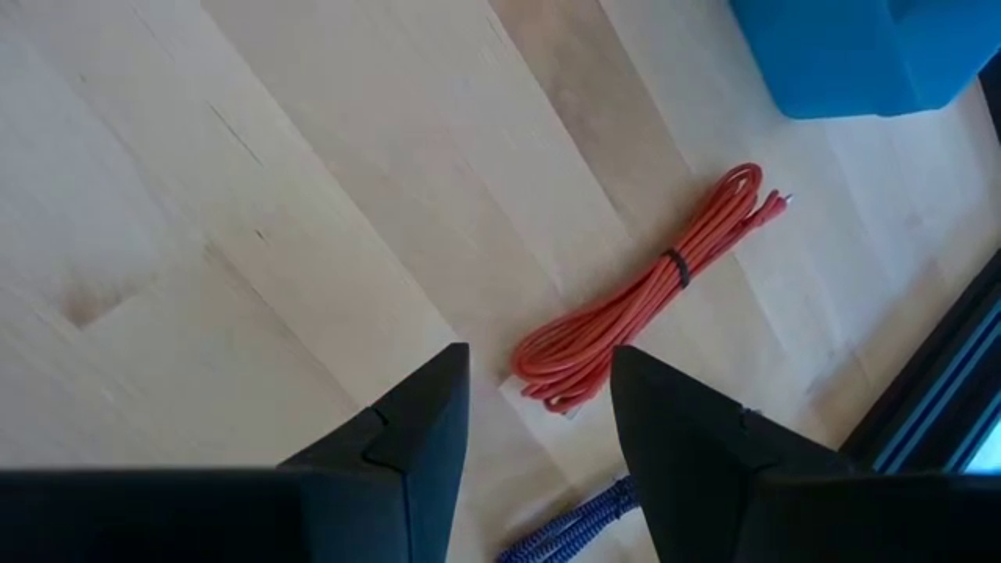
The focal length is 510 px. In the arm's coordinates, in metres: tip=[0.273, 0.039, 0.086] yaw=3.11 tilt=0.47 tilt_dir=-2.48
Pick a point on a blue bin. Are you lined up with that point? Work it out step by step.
Blue bin: pixel (861, 57)
Going straight down, the gripper lands at: (431, 307)
Gap right in the image ≈ 0.178 m
Gap up in the image ≈ 0.108 m
Image right, in the arm's axes = (cos(yaw), sin(yaw)) = (cos(3.11), sin(3.11)) = (-1.000, 0.032)
Image up, in the arm's axes = (-sin(yaw), cos(yaw)) = (-0.032, -1.000)
Move = gap right × image right + gap up × image up = 0.178 × (-1.000, 0.032) + 0.108 × (-0.032, -1.000) = (-0.181, -0.102) m
New position = tip + move = (0.273, 0.039) + (-0.181, -0.102) = (0.092, -0.063) m
Length of the move = √((-0.181)² + (-0.102)²) = 0.208 m
Lined up (within 0.02 m)? 0.208 ≥ 0.02, so no
